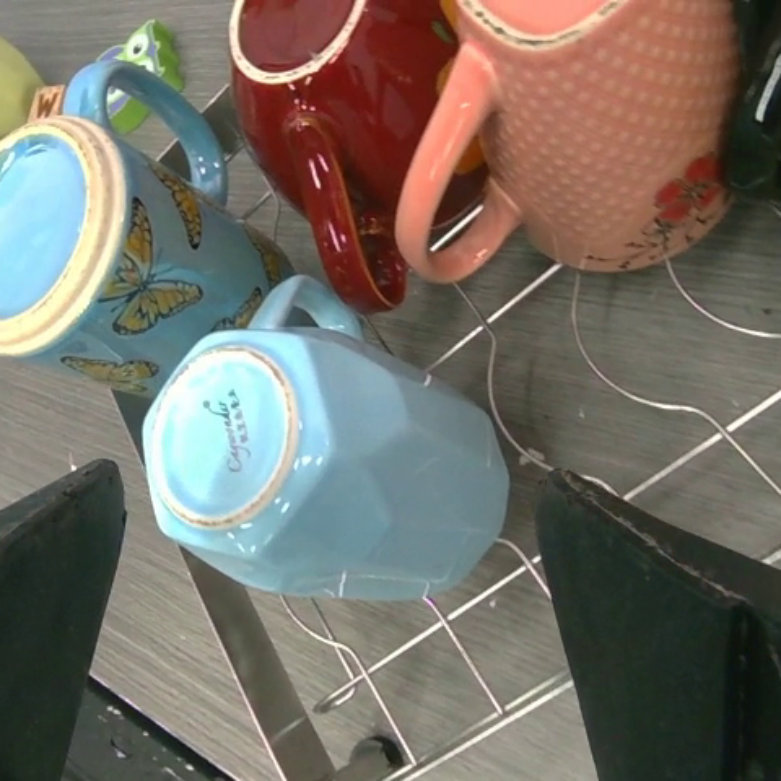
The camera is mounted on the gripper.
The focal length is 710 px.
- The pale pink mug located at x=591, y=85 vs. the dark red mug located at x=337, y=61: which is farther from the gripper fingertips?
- the dark red mug
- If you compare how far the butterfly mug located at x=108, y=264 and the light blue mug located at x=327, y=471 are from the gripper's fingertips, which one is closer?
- the light blue mug
